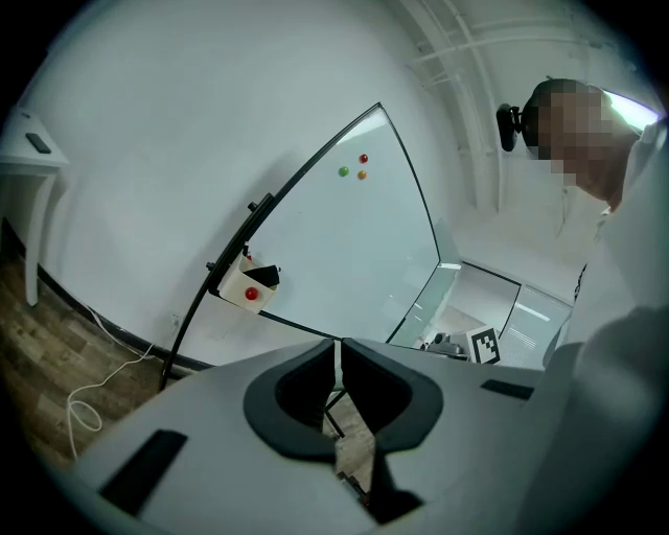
what depth is the spot at <409, 241> at
Answer in a sentence. That's 0.823 m.
Estimate the camera's range to the spot at <251, 162>. Tell me briefly. Approximately 0.611 m.
For this image, is the camera closer to the spot at <384, 280> or not, when compared with the spot at <331, 203>? no
Along the viewing direction, how far away is the spot at <197, 259>? Answer in a sentence. It's roughly 0.612 m from the lens.
What's the distance between the spot at <251, 162> and the spot at <409, 241>? Tell me briefly. 0.903 m or so.
Now find how far the spot at <331, 203> is from the spot at <197, 259>. Tell me briefly. approx 0.690 m
